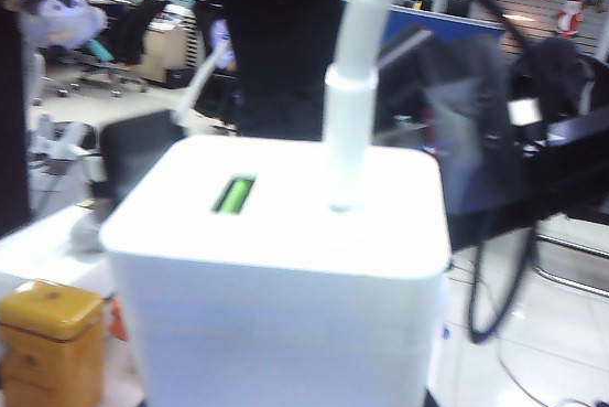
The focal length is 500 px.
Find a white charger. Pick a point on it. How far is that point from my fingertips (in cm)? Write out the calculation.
Where the fingertips would meet: pixel (289, 382), depth ≈ 9.5 cm
White charger: pixel (280, 290), depth ≈ 6.3 cm
Ahead = object depth − fingertip depth = 6.3 − 9.5 = -3.2 cm
Right of the fingertips ≈ 0.2 cm
Down from the fingertips ≈ -2.4 cm
Distance = √(ahead² + right² + down²) = √((-3.2)² + 0.2² + (-2.4)²) = 4.0 cm
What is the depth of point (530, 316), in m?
2.207
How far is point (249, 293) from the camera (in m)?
0.063
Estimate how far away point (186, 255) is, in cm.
6.0
